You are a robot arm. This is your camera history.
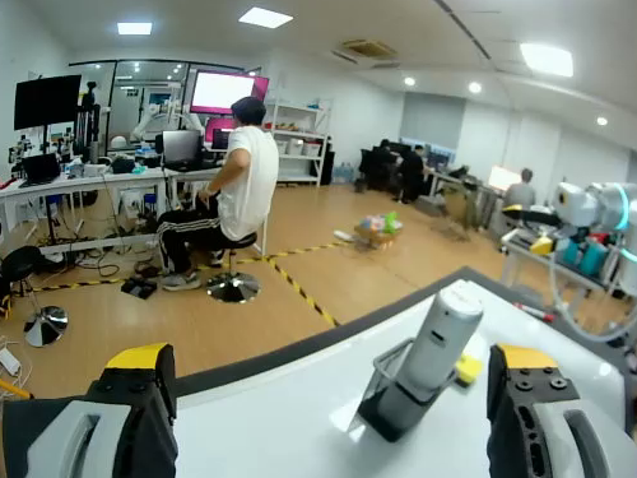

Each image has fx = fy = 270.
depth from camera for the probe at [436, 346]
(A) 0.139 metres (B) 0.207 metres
(B)
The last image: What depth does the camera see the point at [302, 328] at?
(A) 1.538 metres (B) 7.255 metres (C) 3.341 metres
(A)
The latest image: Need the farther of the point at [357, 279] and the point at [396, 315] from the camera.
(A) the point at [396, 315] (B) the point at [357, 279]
(B)
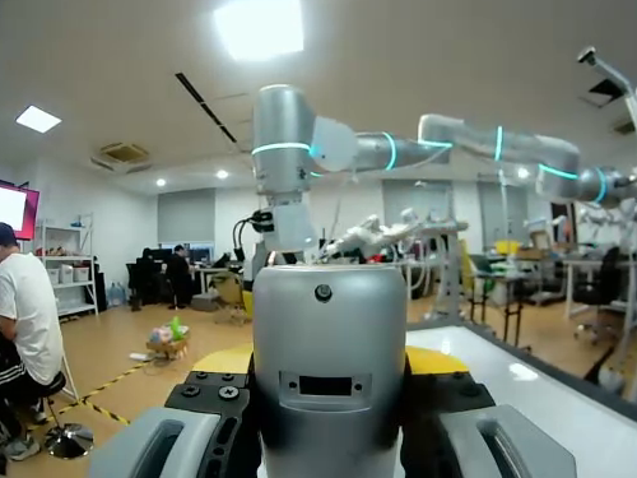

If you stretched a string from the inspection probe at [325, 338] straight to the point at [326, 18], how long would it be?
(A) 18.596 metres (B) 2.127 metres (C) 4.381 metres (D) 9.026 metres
(B)
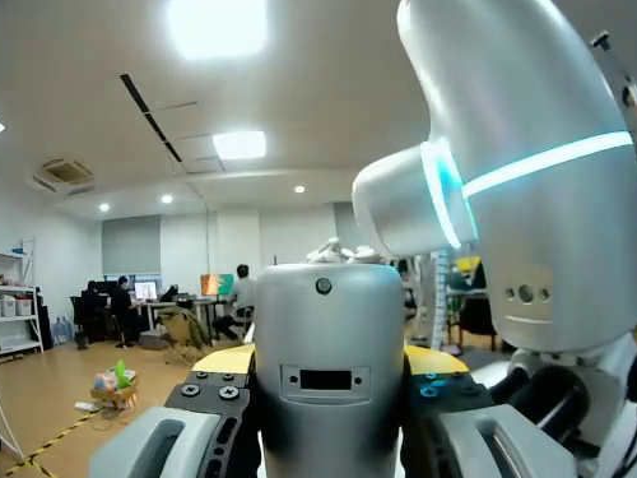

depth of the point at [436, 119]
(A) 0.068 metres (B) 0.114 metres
(B)
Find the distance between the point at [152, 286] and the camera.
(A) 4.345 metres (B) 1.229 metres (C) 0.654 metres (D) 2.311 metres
(A)
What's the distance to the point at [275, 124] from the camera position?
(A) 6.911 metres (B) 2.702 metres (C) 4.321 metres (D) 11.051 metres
(B)
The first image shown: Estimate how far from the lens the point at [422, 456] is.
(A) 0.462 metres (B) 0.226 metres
(B)
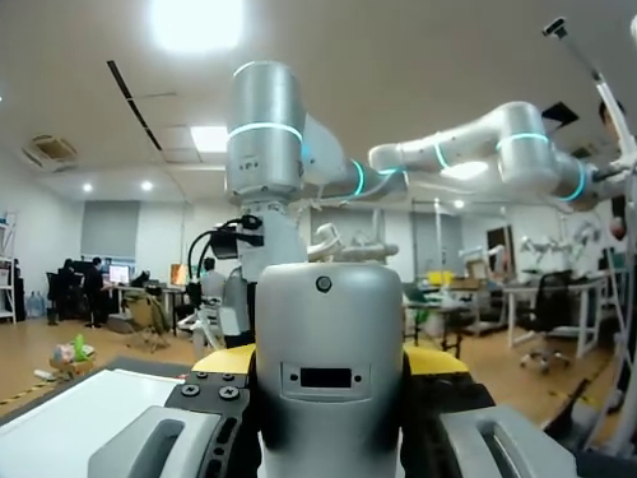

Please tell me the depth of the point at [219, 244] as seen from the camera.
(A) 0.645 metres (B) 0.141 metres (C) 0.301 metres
(C)
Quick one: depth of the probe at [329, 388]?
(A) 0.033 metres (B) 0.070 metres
(B)
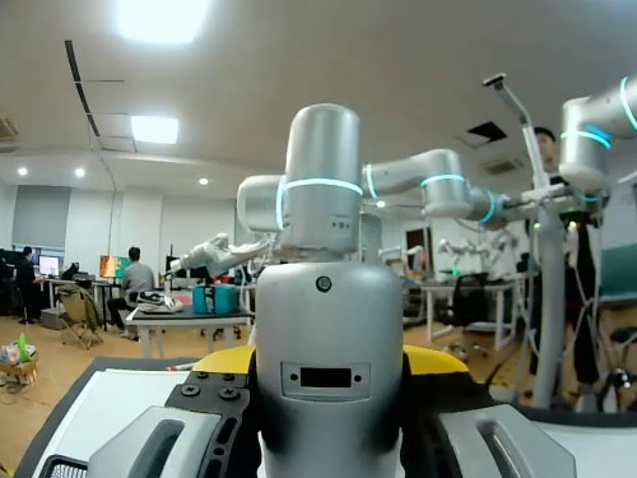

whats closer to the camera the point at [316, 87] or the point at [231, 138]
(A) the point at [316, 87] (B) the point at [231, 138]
(A)
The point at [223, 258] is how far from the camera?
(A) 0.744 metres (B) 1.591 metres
(B)
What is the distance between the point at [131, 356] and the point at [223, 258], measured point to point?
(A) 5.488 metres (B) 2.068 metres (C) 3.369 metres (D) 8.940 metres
(B)
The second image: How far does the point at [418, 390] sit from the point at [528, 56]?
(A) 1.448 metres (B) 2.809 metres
(B)
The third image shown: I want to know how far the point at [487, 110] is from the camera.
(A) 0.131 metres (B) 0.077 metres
(B)
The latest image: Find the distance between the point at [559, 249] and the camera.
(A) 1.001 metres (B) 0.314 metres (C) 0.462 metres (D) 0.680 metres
(D)
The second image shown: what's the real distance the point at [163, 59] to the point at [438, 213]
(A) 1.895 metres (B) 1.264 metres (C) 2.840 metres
(C)
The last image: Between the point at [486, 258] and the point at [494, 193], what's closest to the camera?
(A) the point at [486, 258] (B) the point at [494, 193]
(B)
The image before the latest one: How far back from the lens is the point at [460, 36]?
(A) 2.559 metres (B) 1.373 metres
(B)
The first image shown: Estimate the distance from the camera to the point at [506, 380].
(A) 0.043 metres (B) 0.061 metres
(B)
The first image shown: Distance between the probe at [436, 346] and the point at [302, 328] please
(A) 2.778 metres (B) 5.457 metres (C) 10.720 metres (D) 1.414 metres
(D)
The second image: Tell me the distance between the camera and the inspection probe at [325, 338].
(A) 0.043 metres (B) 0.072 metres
(B)
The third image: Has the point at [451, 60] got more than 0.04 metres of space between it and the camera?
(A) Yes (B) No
(A)
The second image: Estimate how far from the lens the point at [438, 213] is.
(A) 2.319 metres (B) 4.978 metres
(A)
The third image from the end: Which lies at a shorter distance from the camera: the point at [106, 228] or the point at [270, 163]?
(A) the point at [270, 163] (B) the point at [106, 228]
(A)
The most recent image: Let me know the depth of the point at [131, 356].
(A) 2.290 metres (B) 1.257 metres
(A)
